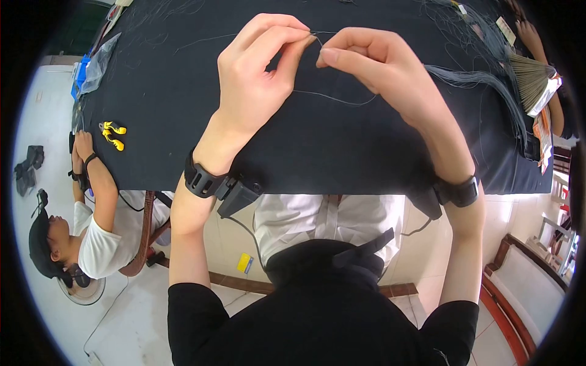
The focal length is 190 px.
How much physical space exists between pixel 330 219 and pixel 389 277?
856 millimetres

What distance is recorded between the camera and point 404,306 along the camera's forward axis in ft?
2.392

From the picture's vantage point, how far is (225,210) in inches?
8.85

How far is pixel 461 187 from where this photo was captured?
142 mm

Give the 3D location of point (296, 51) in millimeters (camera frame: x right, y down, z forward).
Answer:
(2, -104, 121)

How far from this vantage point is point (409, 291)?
81.3 centimetres

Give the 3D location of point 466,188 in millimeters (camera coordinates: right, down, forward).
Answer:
(187, 4, 136)

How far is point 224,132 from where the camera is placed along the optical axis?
16.0cm

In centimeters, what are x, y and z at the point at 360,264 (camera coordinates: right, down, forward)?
(14.7, 17.8, 36.3)

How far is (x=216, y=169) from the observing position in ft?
0.599

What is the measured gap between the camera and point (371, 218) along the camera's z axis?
1.316ft

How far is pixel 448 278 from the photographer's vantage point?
0.558 feet

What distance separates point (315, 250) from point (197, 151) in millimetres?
311

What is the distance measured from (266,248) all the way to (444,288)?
383 millimetres

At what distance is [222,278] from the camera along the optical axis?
3.834ft
